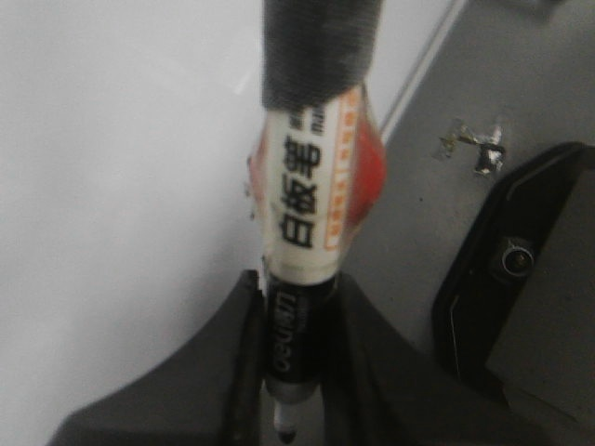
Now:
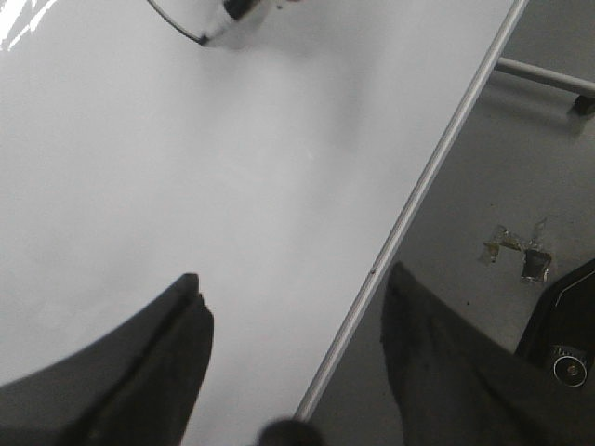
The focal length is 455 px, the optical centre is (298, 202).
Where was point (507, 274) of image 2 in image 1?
[461, 169]
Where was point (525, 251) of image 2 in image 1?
[481, 145]
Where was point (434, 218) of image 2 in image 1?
hidden
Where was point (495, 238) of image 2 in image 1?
[451, 133]
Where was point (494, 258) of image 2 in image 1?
[449, 154]
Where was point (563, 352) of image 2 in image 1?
[512, 244]
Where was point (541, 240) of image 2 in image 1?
[497, 133]
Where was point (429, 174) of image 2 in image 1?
[408, 81]
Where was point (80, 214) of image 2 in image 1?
out of view
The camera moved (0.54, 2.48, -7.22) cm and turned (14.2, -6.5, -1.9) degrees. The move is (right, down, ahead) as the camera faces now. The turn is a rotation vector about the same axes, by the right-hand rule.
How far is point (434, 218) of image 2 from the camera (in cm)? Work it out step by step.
Match in image 1: hidden, so can't triangulate
Estimated depth: about 111.9 cm
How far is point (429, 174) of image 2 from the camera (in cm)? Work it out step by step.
Match in image 1: (408, 81)
Lens distortion: small
With the camera's turn undone = (408, 81) rotated by (-14.2, 6.5, 1.9) degrees = (462, 199)
Parallax in x = 462 - 429 = 33 px
Pixels from centre = 462 - 298 = 164 px
Depth = (focal length * move right - pixels from centre * move ahead) / parallax = (455 * 0.54 - 164 * (-7.22)) / 33 = (245.7 - (-1184.08)) / 33 = 1429.78 / 33 = 43.3 cm
